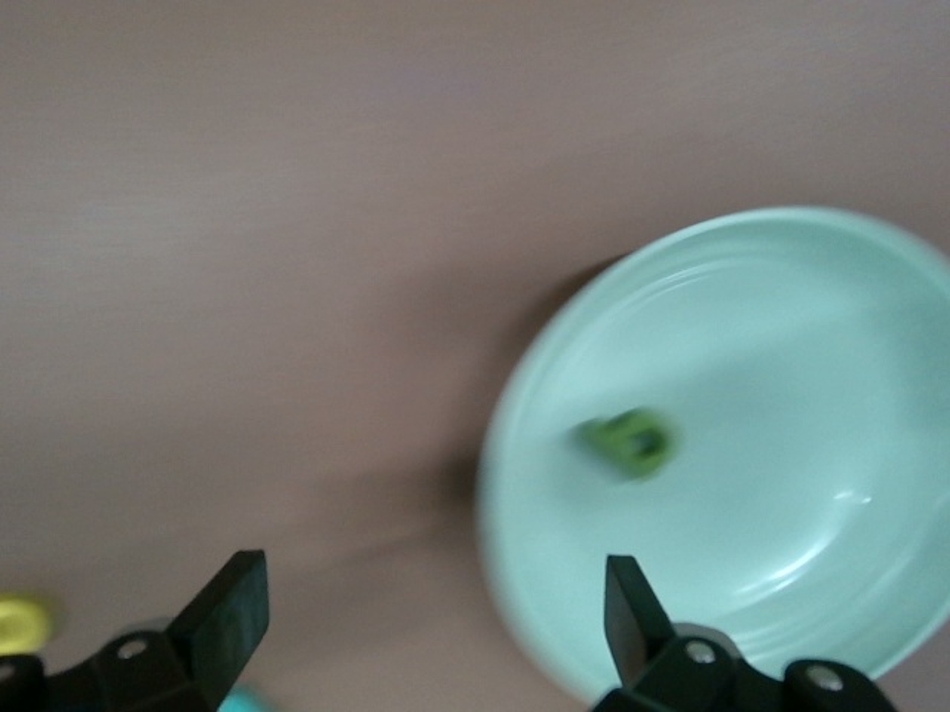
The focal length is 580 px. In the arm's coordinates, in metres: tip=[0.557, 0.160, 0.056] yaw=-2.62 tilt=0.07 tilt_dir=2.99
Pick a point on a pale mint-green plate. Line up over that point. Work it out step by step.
Pale mint-green plate: at (783, 333)
Spot straight below the gripper: (440, 485)
Gap right in the image ≈ 0.131 m
Gap up in the image ≈ 0.058 m
Image right, in the arm's axes = (cos(yaw), sin(yaw)) = (cos(-2.62), sin(-2.62)) = (-0.867, -0.498)
Image up, in the arm's axes = (-sin(yaw), cos(yaw)) = (0.498, -0.867)
Move = gap right · image right + gap up · image up = 0.131 · (-0.867, -0.498) + 0.058 · (0.498, -0.867) = (-0.085, -0.116) m
New position = tip + move = (0.557, 0.160) + (-0.085, -0.116) = (0.472, 0.044) m
Length of the move = √((-0.085)² + (-0.116)²) = 0.144 m
Lined up before the move (within 0.02 m)? 0.144 ≥ 0.02, so no
